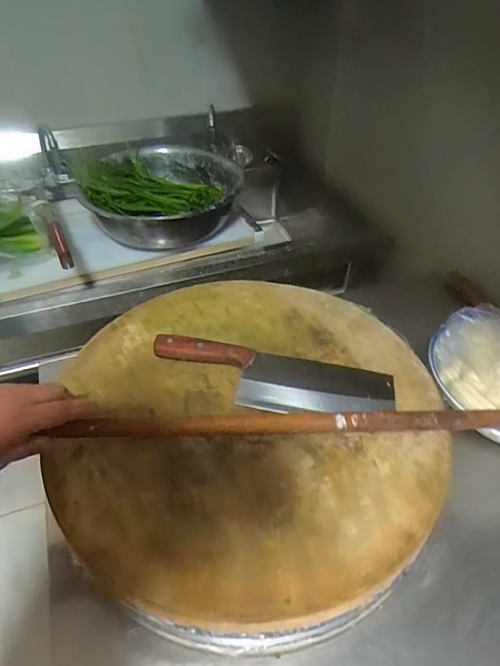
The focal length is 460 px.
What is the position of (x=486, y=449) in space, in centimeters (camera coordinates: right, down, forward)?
(32.2, 15.9, 62.3)

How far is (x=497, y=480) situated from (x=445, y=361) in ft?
0.56

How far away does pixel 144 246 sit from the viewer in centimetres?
93.6

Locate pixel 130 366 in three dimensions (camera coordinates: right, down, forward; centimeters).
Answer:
(-15.4, 4.3, 58.7)

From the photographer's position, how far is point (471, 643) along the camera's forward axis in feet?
1.53

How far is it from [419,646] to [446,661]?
0.088 ft

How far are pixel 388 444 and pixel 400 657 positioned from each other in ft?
0.68

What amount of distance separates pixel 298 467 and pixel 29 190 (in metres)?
1.01

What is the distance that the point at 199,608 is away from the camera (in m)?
0.39

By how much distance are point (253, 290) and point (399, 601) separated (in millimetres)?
437

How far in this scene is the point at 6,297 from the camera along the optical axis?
2.931ft

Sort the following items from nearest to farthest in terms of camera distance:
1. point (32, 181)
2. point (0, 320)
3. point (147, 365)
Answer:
point (147, 365) → point (0, 320) → point (32, 181)

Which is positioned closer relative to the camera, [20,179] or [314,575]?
[314,575]

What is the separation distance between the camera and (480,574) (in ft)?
1.68

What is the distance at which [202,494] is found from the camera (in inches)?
18.58

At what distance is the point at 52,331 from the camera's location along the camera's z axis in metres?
0.91

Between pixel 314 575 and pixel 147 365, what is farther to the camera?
pixel 147 365

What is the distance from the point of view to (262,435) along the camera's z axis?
509mm

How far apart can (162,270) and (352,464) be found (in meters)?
0.62

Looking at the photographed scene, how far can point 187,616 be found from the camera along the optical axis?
0.39m

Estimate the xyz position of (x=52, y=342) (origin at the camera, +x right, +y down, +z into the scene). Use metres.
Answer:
(-0.400, 0.019, 0.927)

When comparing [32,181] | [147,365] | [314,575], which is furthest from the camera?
[32,181]
